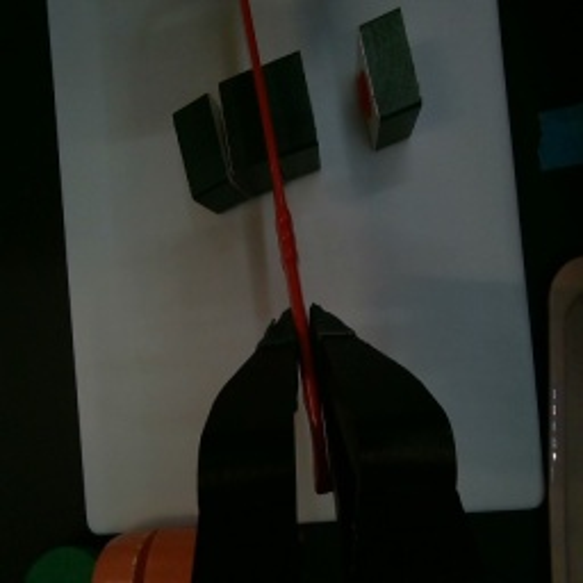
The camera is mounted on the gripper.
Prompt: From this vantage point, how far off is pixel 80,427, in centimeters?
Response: The camera is 23.3 centimeters from pixel 80,427.

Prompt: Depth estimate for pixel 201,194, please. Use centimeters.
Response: Depth: 18.4 centimeters.

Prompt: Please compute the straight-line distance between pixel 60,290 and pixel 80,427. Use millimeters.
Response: Estimated: 70 millimeters.

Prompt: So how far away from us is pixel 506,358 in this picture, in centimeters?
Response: Close to 19.8 centimeters.

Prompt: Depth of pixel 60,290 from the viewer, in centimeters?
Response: Pixel 60,290 sits about 23.7 centimeters away.

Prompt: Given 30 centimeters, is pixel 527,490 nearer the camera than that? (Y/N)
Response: Y.

